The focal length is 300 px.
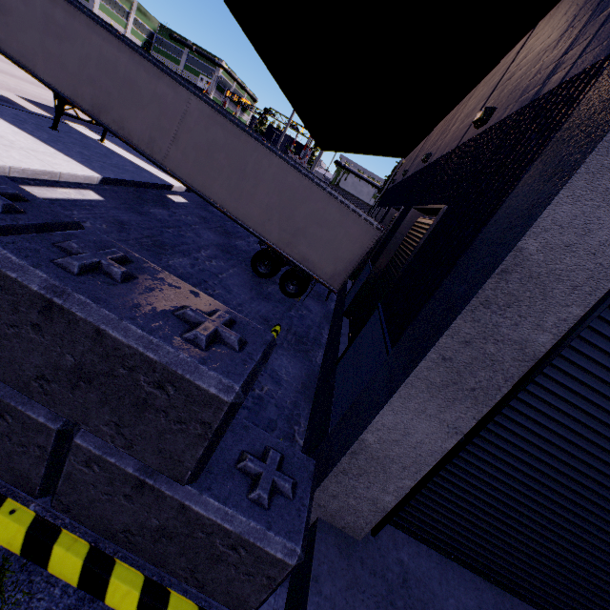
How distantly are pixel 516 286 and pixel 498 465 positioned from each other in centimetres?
201

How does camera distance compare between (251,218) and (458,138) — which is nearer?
(458,138)

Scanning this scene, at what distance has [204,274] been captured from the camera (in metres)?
9.09

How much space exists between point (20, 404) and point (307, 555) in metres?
2.76

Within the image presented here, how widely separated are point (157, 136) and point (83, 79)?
3.02 metres

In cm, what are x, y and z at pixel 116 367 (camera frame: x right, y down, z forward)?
(-121, 40, 196)

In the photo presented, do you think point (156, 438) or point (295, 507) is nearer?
point (156, 438)

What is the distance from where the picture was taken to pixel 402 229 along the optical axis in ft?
26.1

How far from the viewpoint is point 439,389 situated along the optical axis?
251 cm

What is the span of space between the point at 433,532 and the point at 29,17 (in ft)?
56.1

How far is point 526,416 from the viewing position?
286 centimetres

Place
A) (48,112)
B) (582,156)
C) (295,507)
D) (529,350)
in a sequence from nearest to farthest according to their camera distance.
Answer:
(582,156)
(529,350)
(295,507)
(48,112)

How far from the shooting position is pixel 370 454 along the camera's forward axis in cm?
282

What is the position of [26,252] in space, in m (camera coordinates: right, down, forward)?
(-1.83, -0.35, 2.00)

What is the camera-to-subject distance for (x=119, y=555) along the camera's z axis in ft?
8.01

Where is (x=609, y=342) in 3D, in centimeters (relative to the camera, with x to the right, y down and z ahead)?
(254, 31, 255)

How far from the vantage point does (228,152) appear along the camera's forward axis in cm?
1017

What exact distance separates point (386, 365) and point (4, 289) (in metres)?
3.06

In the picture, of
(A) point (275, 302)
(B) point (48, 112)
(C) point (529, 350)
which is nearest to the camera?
(C) point (529, 350)

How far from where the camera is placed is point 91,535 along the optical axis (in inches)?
98.6

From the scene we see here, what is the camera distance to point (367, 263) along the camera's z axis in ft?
33.9

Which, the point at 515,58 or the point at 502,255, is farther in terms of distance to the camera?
the point at 515,58

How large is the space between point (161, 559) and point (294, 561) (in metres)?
1.12
